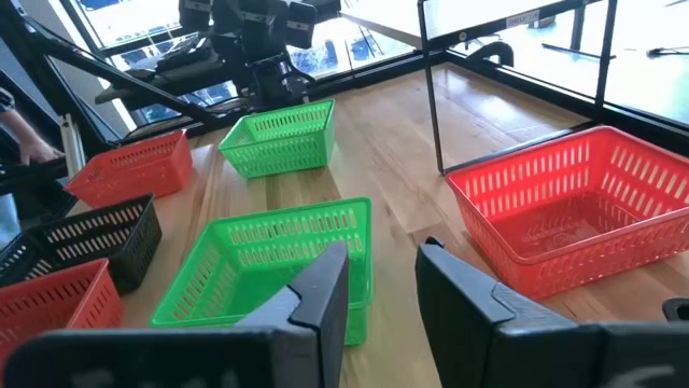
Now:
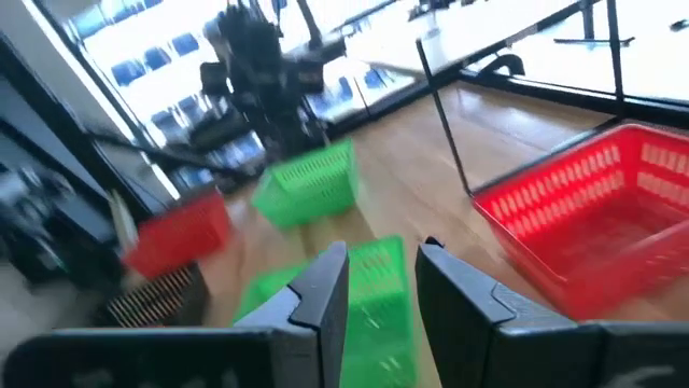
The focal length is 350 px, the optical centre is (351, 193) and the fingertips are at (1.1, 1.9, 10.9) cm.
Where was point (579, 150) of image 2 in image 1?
[556, 144]
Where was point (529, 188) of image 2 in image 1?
[502, 173]
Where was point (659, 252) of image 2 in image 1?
[612, 248]
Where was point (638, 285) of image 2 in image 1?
[587, 274]
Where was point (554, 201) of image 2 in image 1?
[523, 189]
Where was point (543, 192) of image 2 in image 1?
[514, 179]
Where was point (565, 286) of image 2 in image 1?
[523, 266]
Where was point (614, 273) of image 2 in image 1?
[568, 259]
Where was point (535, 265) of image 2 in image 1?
[497, 245]
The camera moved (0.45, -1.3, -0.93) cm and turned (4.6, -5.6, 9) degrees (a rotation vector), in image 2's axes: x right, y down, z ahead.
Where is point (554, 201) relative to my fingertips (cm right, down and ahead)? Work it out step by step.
Same point in image 1: (523, 189)
Lens distortion: small
Corrected for the turn = (523, 189) rotated by (-4.6, 5.6, -9) degrees = (567, 186)
Shift in y = 186 - 201 = -15 px
Pixels from centre = 186 - 193 = -7 px
Depth = (focal length * move down - pixels from centre * move ahead) / shift = (350 * (-1.3) - (-7) * (-0.93)) / (-15) = (-455 - 6.51) / (-15) = -461.51 / (-15) = 30.8 cm
Right of the camera: about 18.1 cm
Down from the camera: about 0.6 cm
From the fingertips = (right, down, depth) - fingertips = (18.1, 0.6, 30.8) - (1.1, 1.9, 10.9) = (17.0, -1.3, 19.9) cm
Would closing now pinch that exact spot? no
